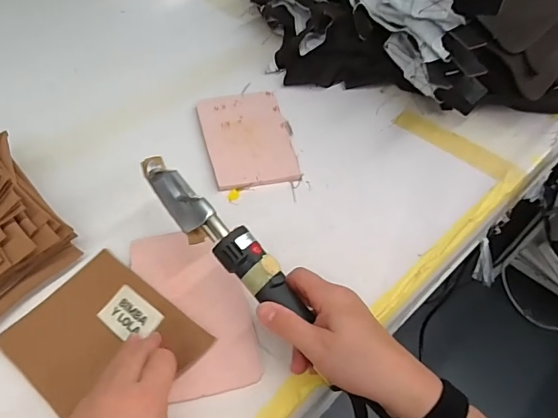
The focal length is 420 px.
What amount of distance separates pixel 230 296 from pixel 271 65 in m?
0.403

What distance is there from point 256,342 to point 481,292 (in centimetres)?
110.1

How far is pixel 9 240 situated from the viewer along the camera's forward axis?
0.365 m

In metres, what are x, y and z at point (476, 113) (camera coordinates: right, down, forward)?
(0.273, -0.134, 0.632)

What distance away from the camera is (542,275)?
1205 millimetres

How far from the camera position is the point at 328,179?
0.535 meters

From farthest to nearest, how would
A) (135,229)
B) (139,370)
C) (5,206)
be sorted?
(135,229), (5,206), (139,370)

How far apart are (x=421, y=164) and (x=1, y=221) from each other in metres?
0.479

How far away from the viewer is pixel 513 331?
1.269 metres

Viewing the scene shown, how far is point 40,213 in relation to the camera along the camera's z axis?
15.70 inches

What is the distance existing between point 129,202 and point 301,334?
290 mm

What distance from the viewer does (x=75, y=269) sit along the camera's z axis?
1.401ft

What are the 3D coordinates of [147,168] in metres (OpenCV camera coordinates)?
(-0.134, -0.041, 0.413)

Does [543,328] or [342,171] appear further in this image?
[543,328]

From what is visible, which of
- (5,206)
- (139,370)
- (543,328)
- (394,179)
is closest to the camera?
(139,370)

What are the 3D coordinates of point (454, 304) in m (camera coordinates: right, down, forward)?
(0.515, 0.287, 1.330)

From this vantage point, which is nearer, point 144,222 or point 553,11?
point 144,222

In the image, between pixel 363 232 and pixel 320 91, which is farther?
pixel 320 91

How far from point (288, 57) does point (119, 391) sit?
1.751ft

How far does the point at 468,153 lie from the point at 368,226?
19.7 centimetres

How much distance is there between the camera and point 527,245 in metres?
1.206

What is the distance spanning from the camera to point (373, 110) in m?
0.634

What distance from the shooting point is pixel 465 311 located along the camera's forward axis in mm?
1324
